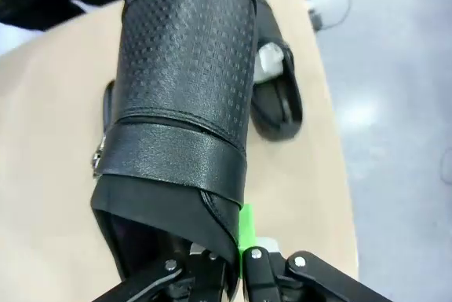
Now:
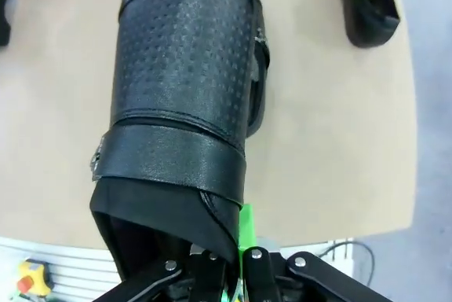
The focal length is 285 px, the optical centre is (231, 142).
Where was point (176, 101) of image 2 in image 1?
moved
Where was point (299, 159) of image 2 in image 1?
hidden
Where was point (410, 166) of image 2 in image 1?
[348, 239]
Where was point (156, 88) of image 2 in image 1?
moved
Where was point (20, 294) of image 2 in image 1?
out of view
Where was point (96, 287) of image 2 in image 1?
out of view
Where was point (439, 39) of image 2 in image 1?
[402, 31]
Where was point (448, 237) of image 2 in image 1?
[442, 228]
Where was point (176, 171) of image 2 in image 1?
moved
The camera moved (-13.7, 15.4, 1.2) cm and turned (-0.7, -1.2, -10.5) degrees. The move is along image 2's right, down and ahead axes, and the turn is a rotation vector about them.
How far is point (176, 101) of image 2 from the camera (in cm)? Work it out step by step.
Match in image 1: it moved, so can't triangulate
Depth ≈ 10.5 cm
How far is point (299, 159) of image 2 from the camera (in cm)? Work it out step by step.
Match in image 1: hidden, so can't triangulate
Depth ≈ 42.9 cm
